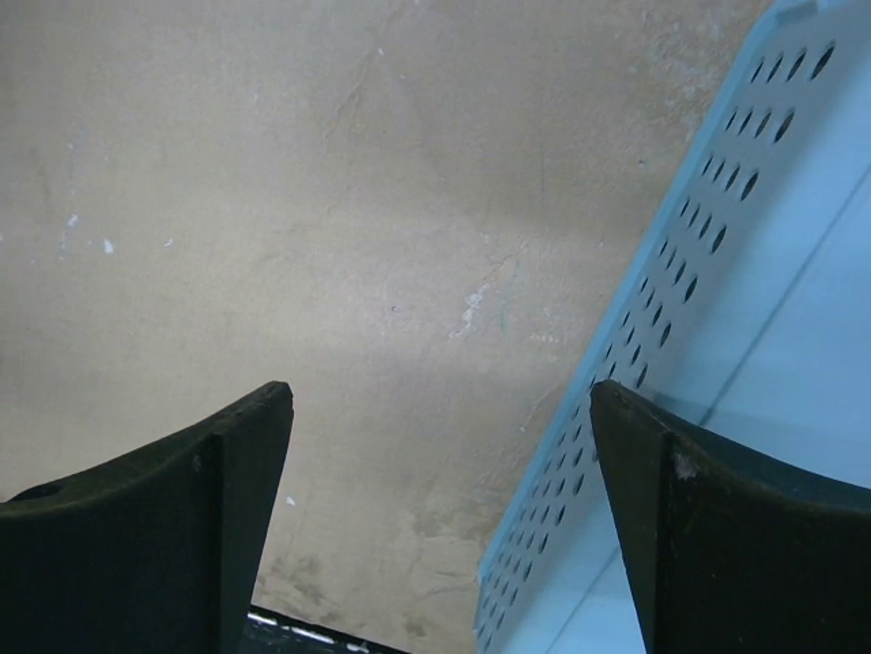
> How far do the fingertips need to slide left or right to match up with the white basket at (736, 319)? I need it in cm. Answer in a sentence.
The TCP must translate sideways to align with the white basket, by 7.0 cm to the right.
